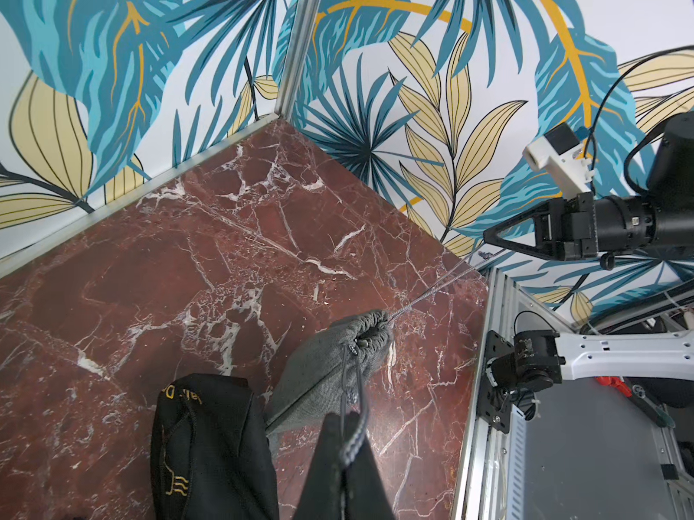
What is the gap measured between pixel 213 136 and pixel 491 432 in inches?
31.99

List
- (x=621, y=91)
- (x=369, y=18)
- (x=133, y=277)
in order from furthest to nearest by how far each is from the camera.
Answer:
(x=369, y=18)
(x=621, y=91)
(x=133, y=277)

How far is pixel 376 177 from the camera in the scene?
841 millimetres

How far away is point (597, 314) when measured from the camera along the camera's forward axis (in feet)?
2.620

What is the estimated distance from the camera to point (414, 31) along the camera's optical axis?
1.979ft

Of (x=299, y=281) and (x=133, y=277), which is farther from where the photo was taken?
(x=299, y=281)

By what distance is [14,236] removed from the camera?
0.391m

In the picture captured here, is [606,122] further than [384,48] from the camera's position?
No

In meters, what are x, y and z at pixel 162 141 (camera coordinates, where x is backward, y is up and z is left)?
(-0.530, 0.204, 0.340)

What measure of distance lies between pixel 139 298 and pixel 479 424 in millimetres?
624

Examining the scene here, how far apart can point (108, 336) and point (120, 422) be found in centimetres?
10.8

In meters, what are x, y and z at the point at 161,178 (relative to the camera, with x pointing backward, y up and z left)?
(-0.552, 0.147, 0.357)

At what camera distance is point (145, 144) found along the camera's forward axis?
19.67 inches

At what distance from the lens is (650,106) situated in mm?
519

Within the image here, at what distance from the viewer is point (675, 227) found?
0.301 meters

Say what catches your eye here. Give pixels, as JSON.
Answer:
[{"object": "thin grey braided cord", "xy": [352, 443]}]

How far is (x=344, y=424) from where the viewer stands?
3.39 inches

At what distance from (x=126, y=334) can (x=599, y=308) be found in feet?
3.435
